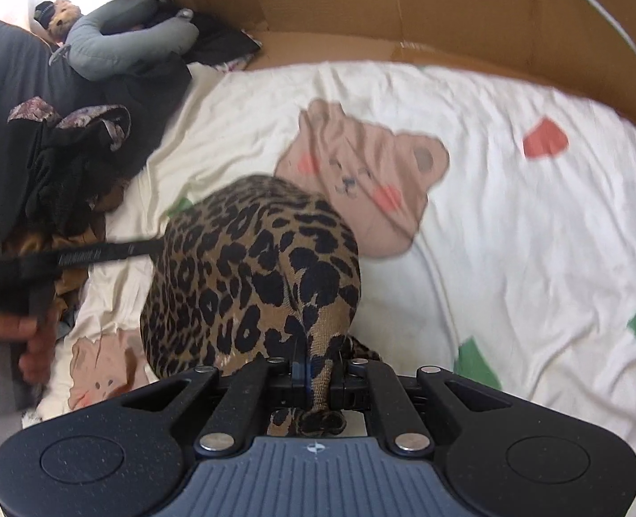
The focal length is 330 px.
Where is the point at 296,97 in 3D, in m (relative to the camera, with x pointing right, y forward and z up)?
(-0.031, 0.433, 0.228)

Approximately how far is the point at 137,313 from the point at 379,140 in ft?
1.240

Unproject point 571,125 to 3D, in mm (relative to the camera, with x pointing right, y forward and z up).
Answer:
(316, 302, 169)

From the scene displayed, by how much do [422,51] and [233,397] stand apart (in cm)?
54.1

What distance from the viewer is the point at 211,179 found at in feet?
1.390

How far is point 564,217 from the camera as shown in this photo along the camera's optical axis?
282mm

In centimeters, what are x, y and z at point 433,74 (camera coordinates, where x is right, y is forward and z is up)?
(15.7, 38.8, 25.2)

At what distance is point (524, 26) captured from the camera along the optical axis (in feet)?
0.970

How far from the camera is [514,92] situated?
0.342 metres

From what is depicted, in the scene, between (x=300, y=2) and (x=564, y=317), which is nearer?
(x=564, y=317)

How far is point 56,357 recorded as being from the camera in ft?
1.367

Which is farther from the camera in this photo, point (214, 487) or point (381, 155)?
point (381, 155)

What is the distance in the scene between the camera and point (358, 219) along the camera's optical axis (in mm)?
350

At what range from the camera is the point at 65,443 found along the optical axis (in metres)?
0.044

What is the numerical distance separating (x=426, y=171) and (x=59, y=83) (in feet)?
2.178

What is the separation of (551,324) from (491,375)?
78mm

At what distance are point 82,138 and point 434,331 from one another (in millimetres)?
520

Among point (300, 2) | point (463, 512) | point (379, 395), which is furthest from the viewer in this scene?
point (300, 2)

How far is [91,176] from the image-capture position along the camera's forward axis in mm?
399

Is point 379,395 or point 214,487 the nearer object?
point 214,487

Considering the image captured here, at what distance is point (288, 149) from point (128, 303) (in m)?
0.299

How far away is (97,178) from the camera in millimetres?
410

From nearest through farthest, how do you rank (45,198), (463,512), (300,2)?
(463,512), (45,198), (300,2)
